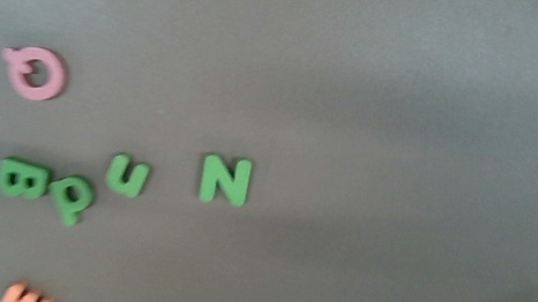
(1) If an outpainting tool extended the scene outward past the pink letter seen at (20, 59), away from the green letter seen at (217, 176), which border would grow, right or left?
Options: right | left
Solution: left
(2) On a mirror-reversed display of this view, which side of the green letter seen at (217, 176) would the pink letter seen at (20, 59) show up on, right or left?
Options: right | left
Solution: right
